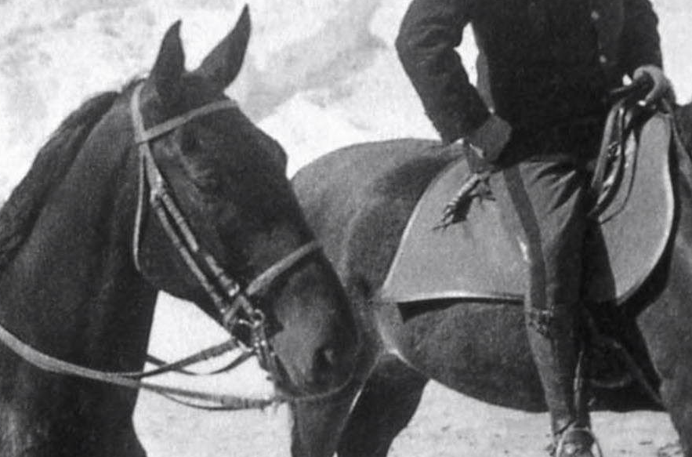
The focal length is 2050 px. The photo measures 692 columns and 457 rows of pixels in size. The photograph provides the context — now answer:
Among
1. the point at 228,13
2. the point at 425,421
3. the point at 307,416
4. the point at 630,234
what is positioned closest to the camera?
the point at 630,234

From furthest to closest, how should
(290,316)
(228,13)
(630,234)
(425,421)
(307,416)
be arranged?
(228,13) → (425,421) → (307,416) → (630,234) → (290,316)

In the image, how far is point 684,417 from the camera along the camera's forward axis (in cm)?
718

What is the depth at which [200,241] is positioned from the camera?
14.3 feet

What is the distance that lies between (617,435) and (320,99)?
3.74 m

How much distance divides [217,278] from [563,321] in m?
3.14

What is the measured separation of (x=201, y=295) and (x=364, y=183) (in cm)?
415

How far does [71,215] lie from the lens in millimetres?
4618

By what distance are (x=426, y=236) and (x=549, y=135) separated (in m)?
0.71

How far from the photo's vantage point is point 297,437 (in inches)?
342

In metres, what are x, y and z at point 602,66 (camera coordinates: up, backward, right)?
(0.60, -7.61, 0.94)

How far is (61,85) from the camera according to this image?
13.9 meters

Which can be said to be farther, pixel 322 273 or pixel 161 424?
pixel 161 424

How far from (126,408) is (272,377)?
616 mm

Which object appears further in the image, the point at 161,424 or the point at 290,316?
the point at 161,424

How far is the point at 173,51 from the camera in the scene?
4.37 m

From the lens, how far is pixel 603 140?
7.37 m

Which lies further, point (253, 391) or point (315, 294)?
point (253, 391)

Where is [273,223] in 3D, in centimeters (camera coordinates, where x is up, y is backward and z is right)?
(1, -433, -15)

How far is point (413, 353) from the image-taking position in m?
8.20

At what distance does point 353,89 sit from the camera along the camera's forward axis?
1372 cm

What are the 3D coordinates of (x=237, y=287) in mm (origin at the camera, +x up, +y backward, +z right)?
(-124, -4314, -227)

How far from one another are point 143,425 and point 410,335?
376 cm
